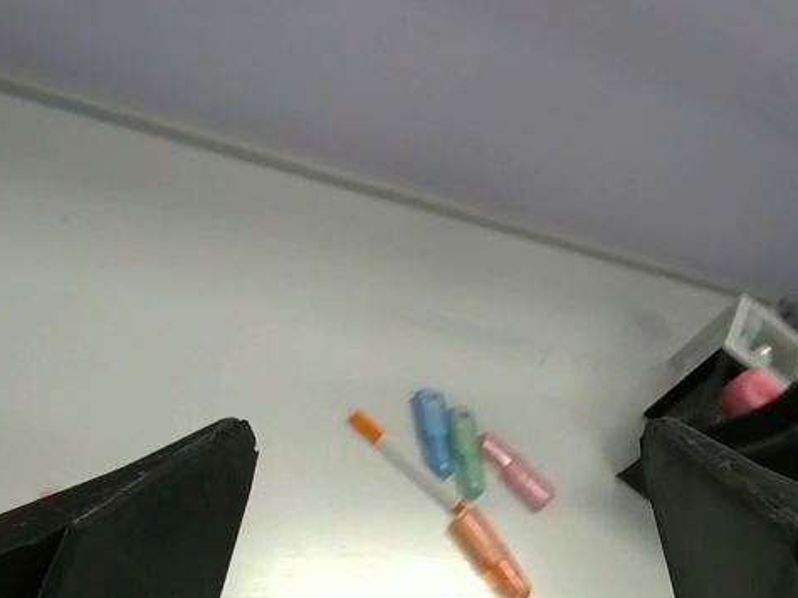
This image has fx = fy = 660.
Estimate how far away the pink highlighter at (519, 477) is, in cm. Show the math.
Actual size ≈ 8.1 cm
Opposite edges: (480, 442), (547, 503)
Apparent size = √((547 - 480)² + (503 - 442)²) = 91 px
Distance from the camera = focal length · actual size / apparent size = 660 · 8.1 / 91 = 58.7 cm
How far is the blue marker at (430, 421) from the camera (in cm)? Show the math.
Actual size ≈ 8.2 cm
Opposite edges: (426, 388), (438, 476)
Apparent size = √((438 - 426)² + (476 - 388)²) = 89 px
Distance from the camera = focal length · actual size / apparent size = 660 · 8.2 / 89 = 60.8 cm
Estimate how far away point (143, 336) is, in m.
0.520
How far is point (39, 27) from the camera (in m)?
0.602
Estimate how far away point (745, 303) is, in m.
0.693
